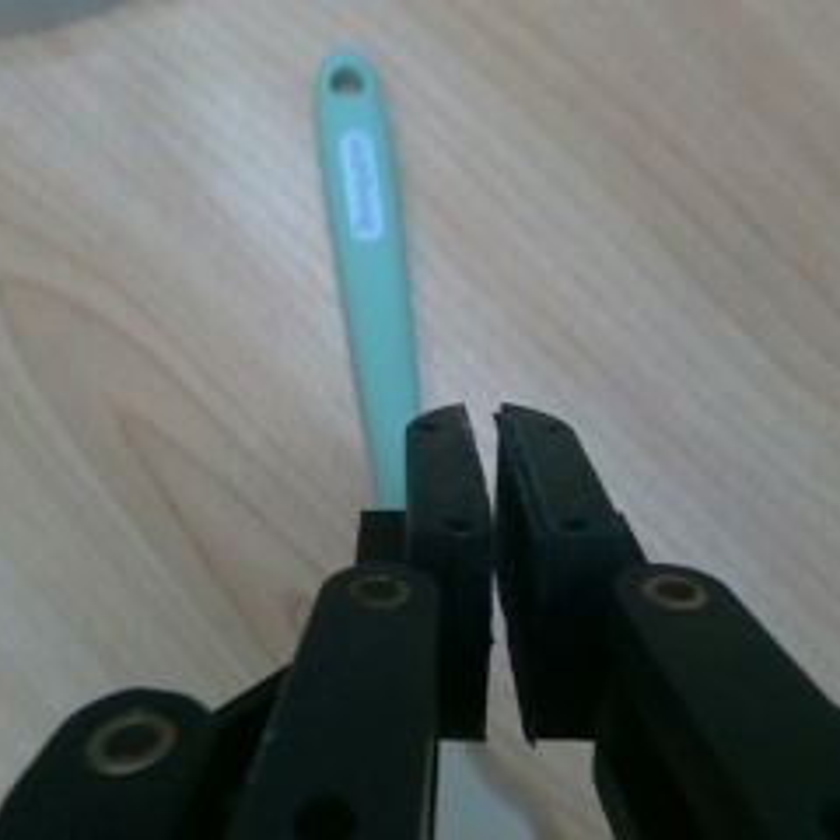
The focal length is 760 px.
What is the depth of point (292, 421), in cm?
15.4
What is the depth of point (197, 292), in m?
0.157
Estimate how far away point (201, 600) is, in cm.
14.7
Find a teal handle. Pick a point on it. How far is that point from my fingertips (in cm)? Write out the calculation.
Where the fingertips would meet: pixel (478, 463), depth ≈ 11.2 cm
Teal handle: pixel (365, 222), depth ≈ 15.7 cm
Forward = object depth - fingertip depth = 15.7 - 11.2 = 4.5 cm
Right of the fingertips ≈ -2.0 cm
Down from the fingertips ≈ -4.7 cm
Distance = sqrt(forward^2 + right^2 + down^2) = sqrt(4.5^2 + (-2.0)^2 + (-4.7)^2) = 6.8 cm
